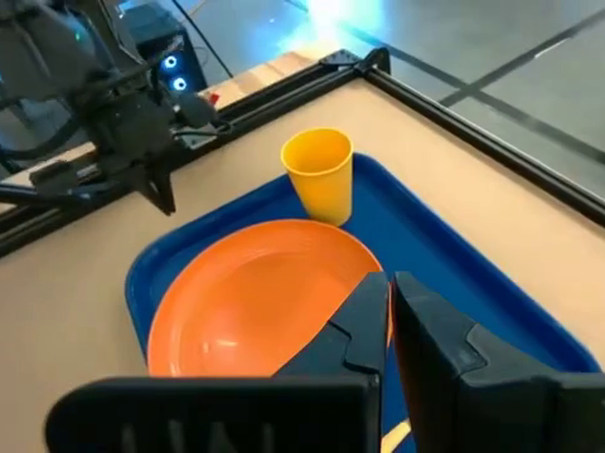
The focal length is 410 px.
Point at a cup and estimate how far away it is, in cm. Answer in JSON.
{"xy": [318, 151], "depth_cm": 50.3}
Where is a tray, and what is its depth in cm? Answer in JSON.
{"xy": [416, 244], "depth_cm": 51.8}
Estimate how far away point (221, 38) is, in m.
3.13
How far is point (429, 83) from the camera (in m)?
2.50
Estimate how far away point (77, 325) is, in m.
0.50
